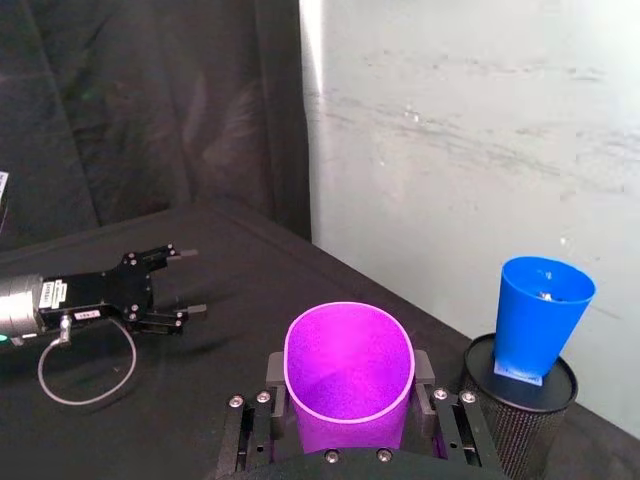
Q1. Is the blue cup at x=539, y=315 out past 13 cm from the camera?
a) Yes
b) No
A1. a) Yes

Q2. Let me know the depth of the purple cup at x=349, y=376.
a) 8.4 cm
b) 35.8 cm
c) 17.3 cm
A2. c) 17.3 cm

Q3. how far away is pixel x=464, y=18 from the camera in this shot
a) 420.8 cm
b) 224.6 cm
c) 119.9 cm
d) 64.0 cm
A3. d) 64.0 cm

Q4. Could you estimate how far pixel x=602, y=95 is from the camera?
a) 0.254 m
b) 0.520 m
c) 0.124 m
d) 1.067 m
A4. b) 0.520 m

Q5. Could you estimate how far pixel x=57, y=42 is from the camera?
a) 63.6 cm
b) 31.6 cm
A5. a) 63.6 cm

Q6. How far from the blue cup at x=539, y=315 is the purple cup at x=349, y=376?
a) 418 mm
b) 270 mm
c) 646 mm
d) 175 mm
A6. d) 175 mm

